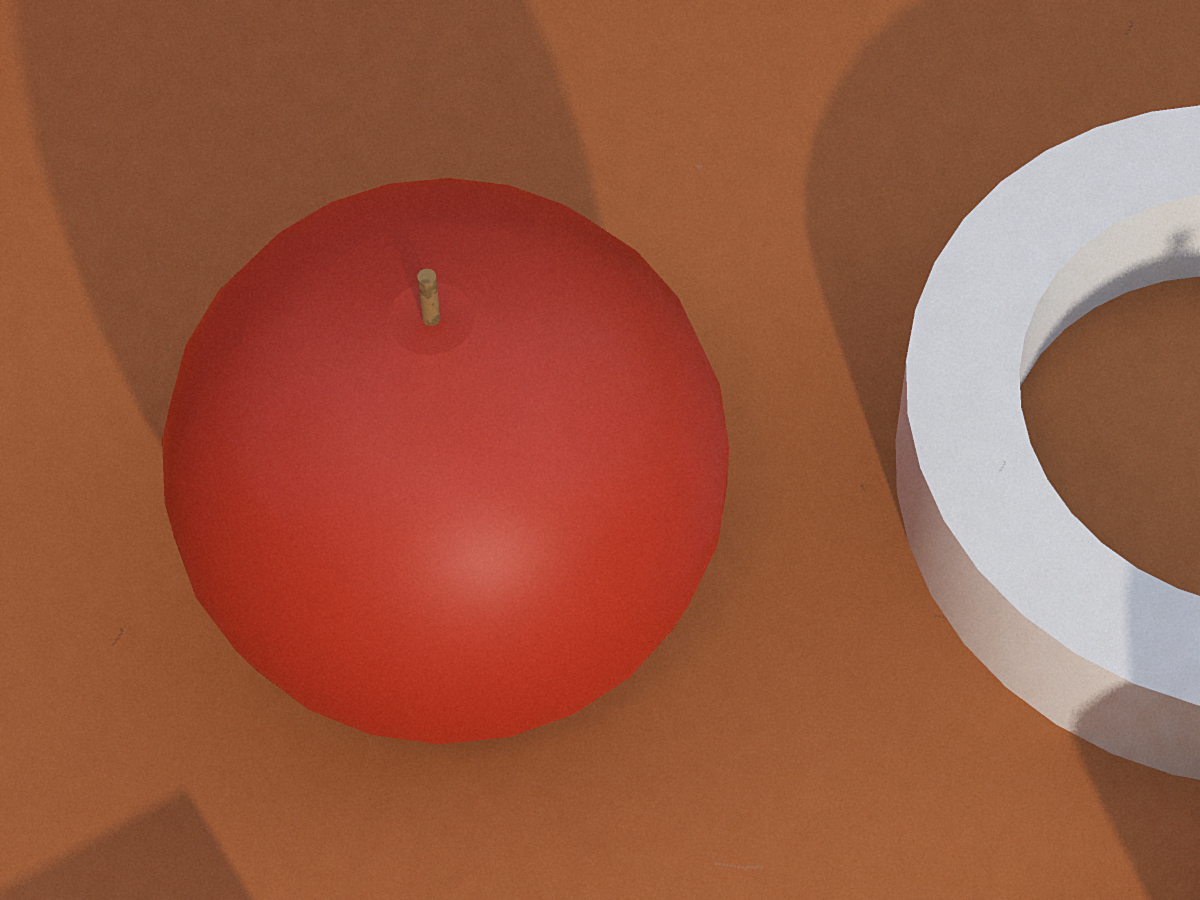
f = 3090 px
Query: How much distance lies between the spot at (452,575) and the spot at (1125,621), point to point? (Unit: centimeters)
Result: 10.5 cm.
Query: Tell me the distance from the viewpoint to the spot at (1125,621). (Unit: centimeters)
Result: 45.6 cm.
Query: How far is the spot at (271,265) from me, looking through this camera? (Unit: centimeters)
Result: 43.7 cm.
Query: How far away does the spot at (279,216) sit from the point where this was shot? (Unit: centimeters)
Result: 52.5 cm.
